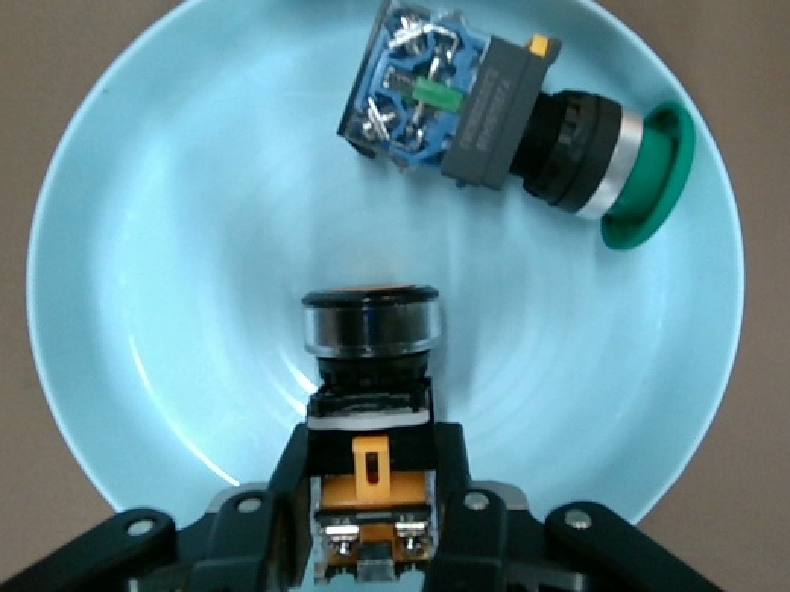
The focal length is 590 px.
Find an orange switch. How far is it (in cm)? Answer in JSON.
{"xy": [369, 325], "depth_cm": 14.1}
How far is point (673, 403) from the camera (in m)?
0.172
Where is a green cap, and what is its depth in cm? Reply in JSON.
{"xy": [650, 178], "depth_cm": 14.0}
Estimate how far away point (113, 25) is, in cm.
15.5
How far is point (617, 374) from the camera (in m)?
0.178
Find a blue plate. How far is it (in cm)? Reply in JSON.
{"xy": [154, 243], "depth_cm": 16.2}
